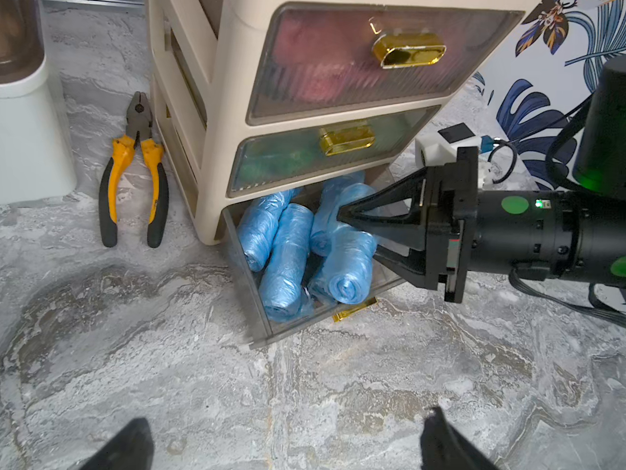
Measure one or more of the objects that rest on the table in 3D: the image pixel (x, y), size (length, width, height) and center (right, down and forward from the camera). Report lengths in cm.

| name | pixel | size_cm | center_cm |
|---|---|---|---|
| orange and black pliers | [139, 113] | [16.1, 5.5, 2.4] | [-17.4, -6.6, 30.9] |

